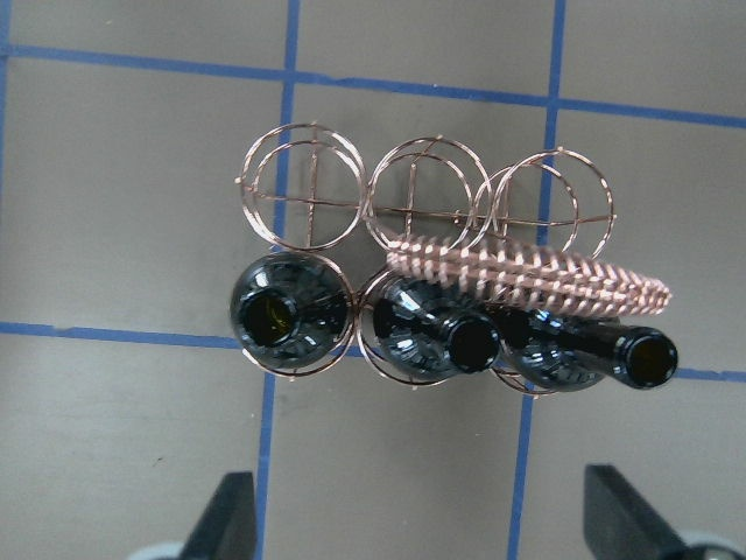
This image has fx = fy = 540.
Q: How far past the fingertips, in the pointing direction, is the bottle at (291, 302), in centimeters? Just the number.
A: 7.3
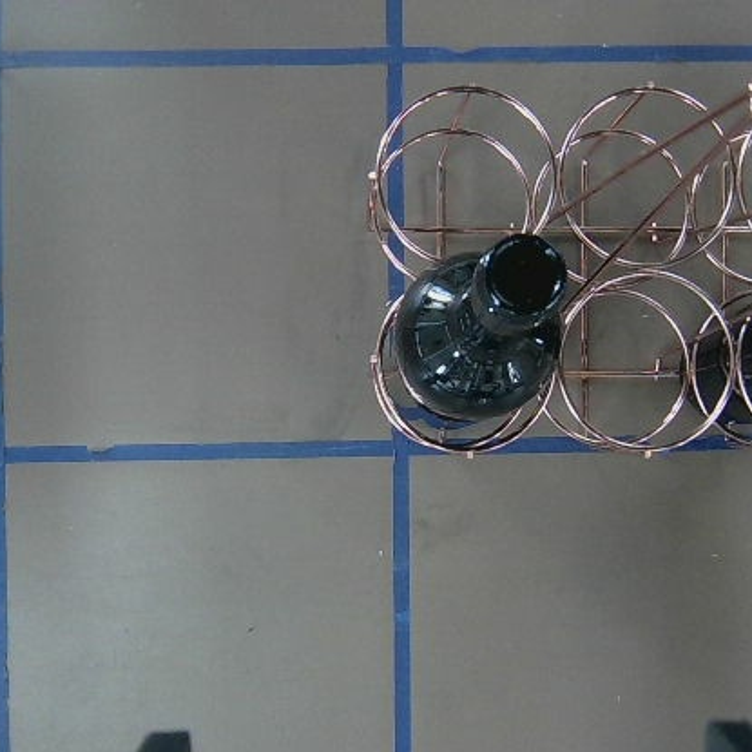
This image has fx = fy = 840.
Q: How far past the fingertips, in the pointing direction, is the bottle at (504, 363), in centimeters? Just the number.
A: 18.4
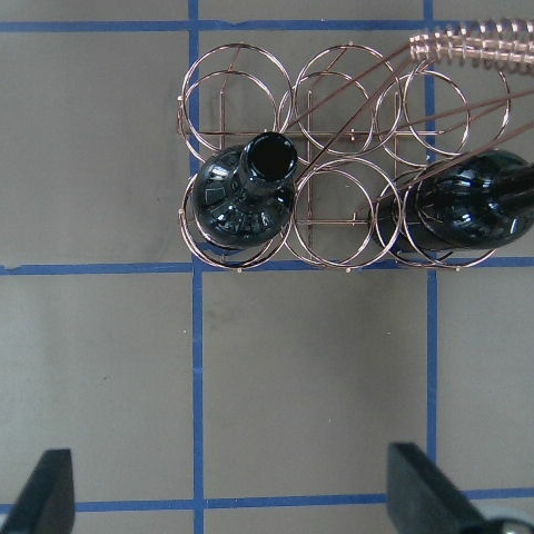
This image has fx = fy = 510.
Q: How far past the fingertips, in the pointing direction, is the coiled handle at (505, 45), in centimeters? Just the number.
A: 4.3
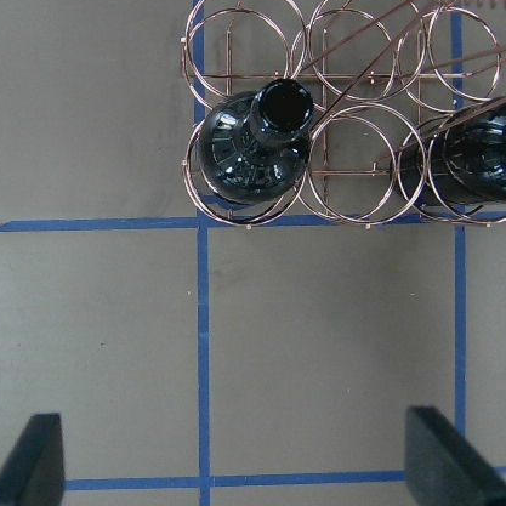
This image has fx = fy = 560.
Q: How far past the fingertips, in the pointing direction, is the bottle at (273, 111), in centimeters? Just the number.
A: 10.8
